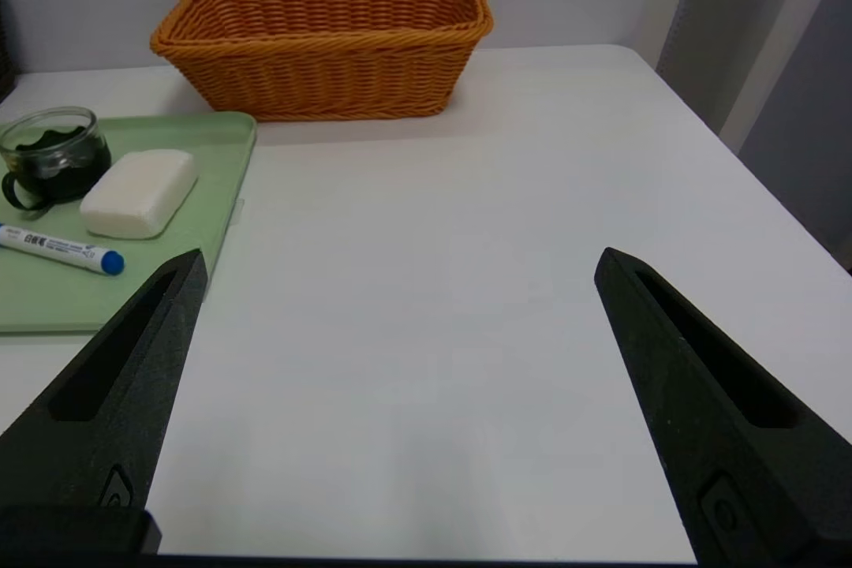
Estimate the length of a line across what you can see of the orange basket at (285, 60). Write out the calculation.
Actual span ≈ 25.5 cm
Edges: (168, 60), (467, 60)
Span in pixels = 467 − 168 = 299 px
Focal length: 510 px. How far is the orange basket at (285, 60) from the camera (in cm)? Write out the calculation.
Distance from the camera = focal length × actual span ÷ span in pixels = 510 × 25.5 ÷ 299 = 43.5 cm
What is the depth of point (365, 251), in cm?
35.5
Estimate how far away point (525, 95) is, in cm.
50.9
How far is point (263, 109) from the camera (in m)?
0.488
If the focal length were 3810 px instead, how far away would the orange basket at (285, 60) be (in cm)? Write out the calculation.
Distance from the camera = focal length × actual span ÷ span in pixels = 3810 × 25.5 ÷ 299 = 324.9 cm
